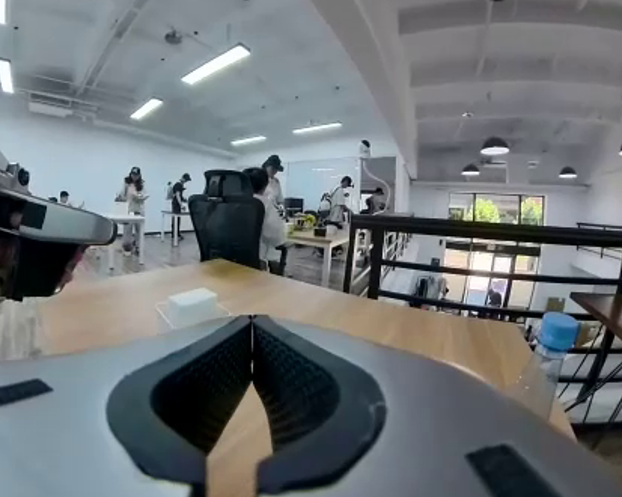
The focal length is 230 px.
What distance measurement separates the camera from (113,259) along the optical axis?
9.358 ft

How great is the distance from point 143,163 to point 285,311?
20.263 feet

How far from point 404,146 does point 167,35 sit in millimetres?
3956

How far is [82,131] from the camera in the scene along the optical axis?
3.11m

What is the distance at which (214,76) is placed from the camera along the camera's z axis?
345.5 cm

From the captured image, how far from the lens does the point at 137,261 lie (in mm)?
3028

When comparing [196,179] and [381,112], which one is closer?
[381,112]

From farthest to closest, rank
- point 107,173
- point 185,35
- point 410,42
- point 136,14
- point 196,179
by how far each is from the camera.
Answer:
1. point 196,179
2. point 107,173
3. point 410,42
4. point 185,35
5. point 136,14

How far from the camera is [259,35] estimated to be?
251.2 centimetres

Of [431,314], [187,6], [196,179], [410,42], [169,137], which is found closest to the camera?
[431,314]

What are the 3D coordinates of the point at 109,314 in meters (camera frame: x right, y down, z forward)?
(-0.478, 0.185, 0.421)

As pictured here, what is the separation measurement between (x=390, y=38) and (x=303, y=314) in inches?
136.49

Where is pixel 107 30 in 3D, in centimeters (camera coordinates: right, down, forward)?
(-269.4, -302.9, 144.9)

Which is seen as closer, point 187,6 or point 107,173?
point 187,6

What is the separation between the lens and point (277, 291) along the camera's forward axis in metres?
0.78

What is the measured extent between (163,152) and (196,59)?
3.03 metres

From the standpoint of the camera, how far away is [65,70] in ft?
5.84

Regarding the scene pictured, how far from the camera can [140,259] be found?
117.81 inches

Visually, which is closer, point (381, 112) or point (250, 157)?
point (381, 112)

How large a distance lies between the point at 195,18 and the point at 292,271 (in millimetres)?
4221

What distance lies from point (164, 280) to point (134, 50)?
14.295 ft

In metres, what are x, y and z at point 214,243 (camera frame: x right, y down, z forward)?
(-0.518, -0.019, 1.162)

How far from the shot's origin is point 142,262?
2982mm
